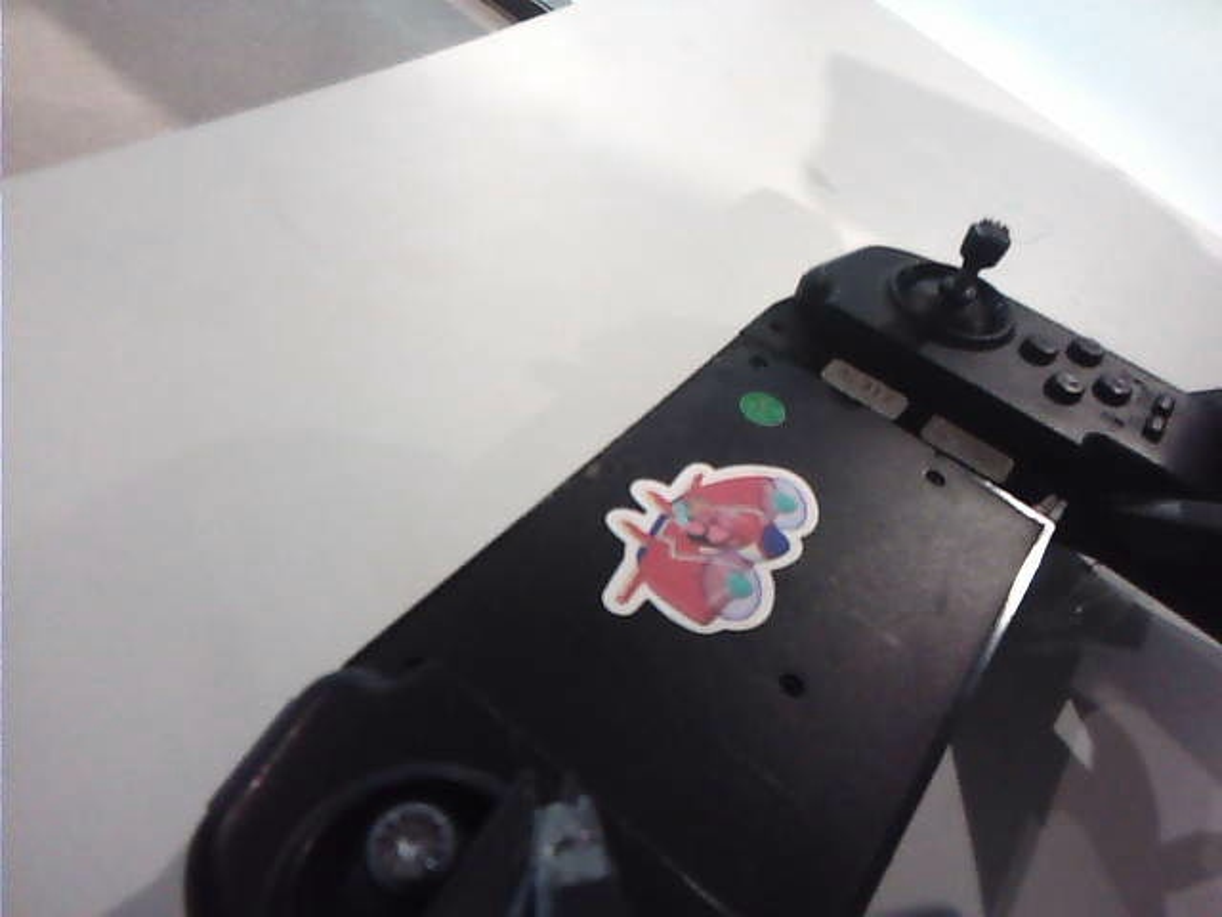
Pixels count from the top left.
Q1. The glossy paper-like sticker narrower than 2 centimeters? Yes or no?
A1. No.

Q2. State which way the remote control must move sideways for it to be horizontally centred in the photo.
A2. left

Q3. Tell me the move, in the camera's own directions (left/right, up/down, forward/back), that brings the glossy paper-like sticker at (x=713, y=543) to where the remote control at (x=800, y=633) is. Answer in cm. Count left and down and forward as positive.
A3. (-1.5, 1.5, -0.7)

